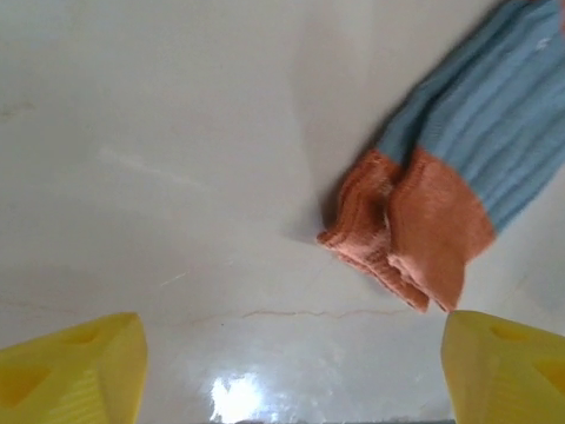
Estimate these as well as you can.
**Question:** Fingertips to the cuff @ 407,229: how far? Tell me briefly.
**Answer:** Straight-line range from the fingertips to the cuff @ 407,229: 7.0 cm.

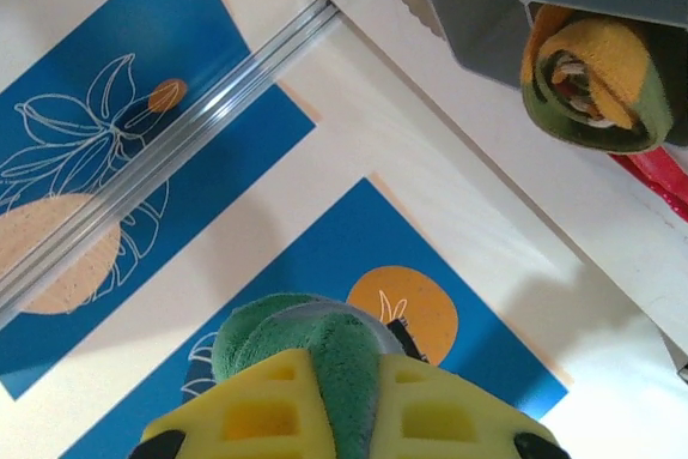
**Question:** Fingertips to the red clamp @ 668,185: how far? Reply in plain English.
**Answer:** Straight-line range from the fingertips to the red clamp @ 668,185: 32.9 cm.

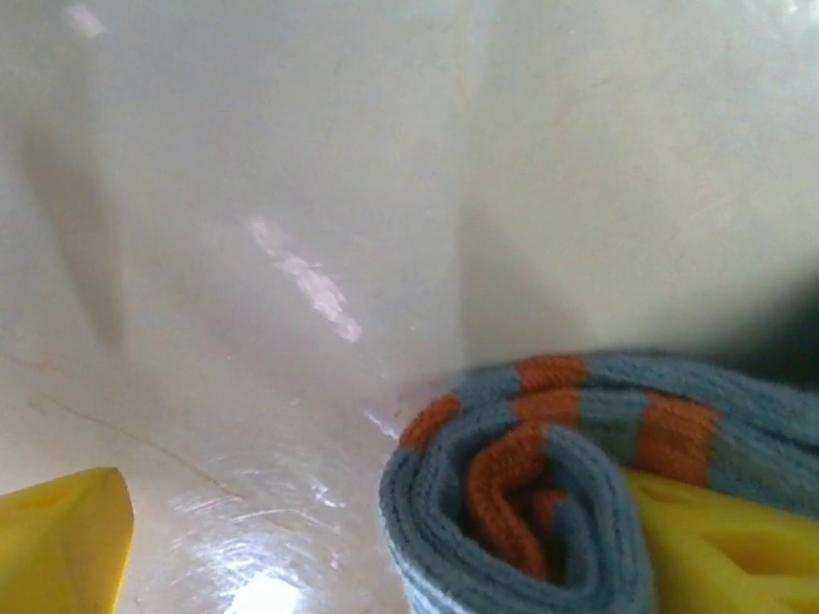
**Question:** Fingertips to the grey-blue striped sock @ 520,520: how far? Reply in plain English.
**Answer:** Straight-line range from the fingertips to the grey-blue striped sock @ 520,520: 2.7 cm.

